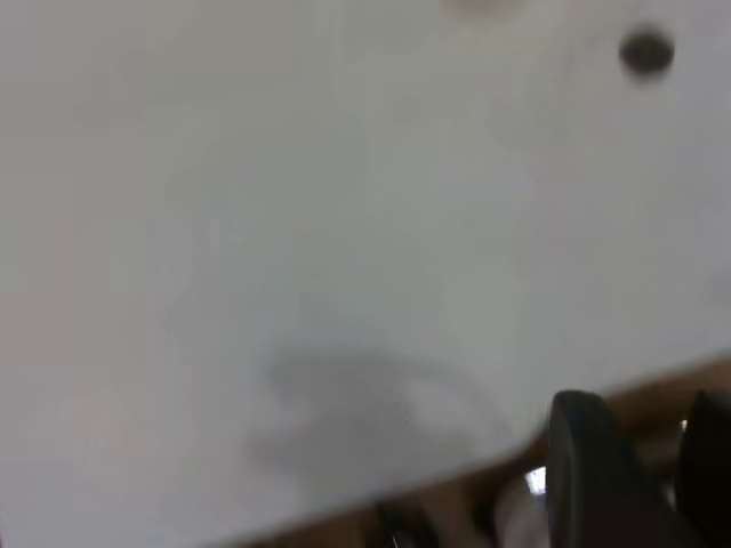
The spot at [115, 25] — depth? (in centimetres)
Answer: 59.6 cm or so.
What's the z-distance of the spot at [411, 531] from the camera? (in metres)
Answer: About 0.549 m.
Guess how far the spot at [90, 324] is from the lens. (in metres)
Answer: Somewhere near 0.571 m.
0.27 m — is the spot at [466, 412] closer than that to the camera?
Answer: No.
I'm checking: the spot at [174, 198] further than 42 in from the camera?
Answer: No.
